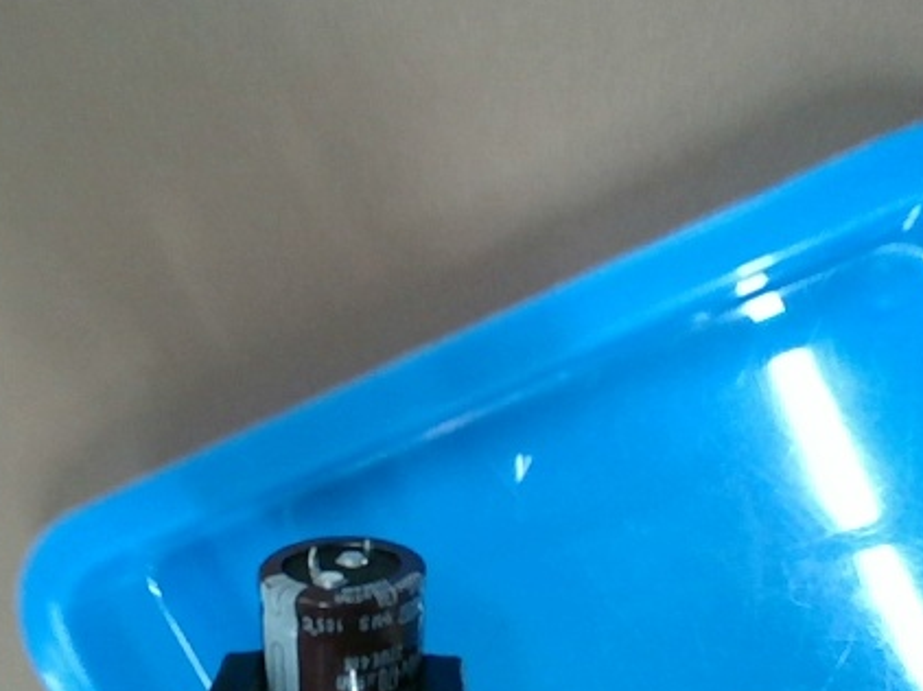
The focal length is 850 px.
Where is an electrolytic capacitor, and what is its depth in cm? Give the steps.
Position in the image: (342, 685)
Edges: (269, 686), (419, 684)
Span in pixels = sqrt((419 - 269)^2 + (686 - 684)^2) = 150 px
True span: about 2.7 cm
Depth = focal length * true span / span in pixels = 850 * 2.7 / 150 = 15.3 cm
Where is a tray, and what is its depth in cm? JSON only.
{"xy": [606, 447], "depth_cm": 20.3}
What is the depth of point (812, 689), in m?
0.210
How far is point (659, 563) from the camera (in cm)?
20.8
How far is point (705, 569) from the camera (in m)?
0.207
